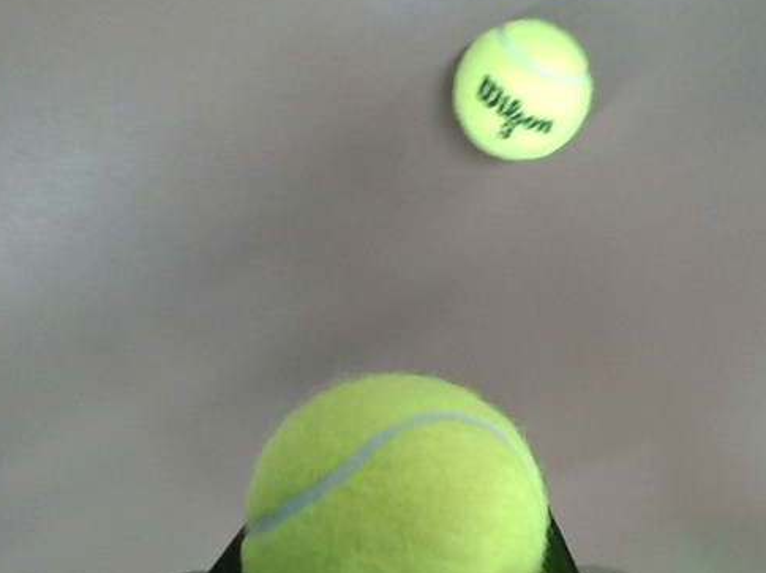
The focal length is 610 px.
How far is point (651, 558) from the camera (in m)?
0.52
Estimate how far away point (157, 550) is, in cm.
49.6
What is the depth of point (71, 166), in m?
0.35
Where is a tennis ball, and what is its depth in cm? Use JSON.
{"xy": [395, 540], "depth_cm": 10.1}
